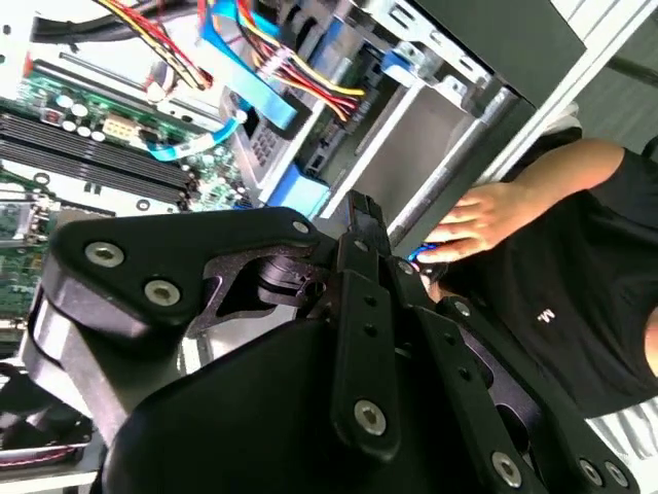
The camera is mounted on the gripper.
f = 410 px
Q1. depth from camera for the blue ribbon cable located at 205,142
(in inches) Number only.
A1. 10.9

